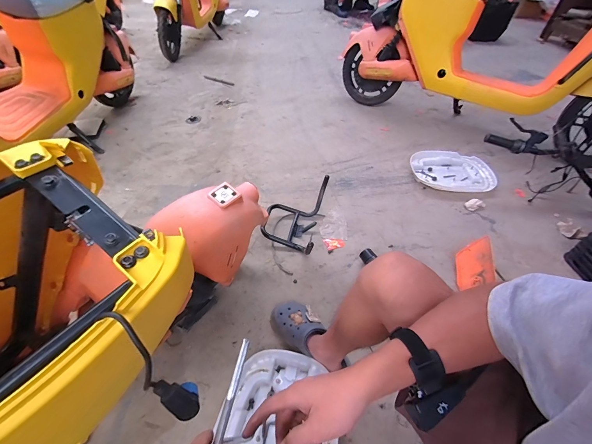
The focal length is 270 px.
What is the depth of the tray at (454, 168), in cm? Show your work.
Opposite edges: (410, 168), (496, 176)
True span ≈ 40.4 cm
Span in pixels = √((496 − 410)² + (176 − 168)²) = 86 px
Distance from the camera = focal length × true span ÷ span in pixels = 270 × 40.4 ÷ 86 = 126.8 cm
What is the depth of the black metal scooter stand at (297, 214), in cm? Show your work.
Opposite edges: (326, 174), (307, 254)
True span ≈ 31.5 cm
Span in pixels = √((326 − 307)² + (254 − 174)²) = 82 px
Distance from the camera = focal length × true span ÷ span in pixels = 270 × 31.5 ÷ 82 = 103.7 cm
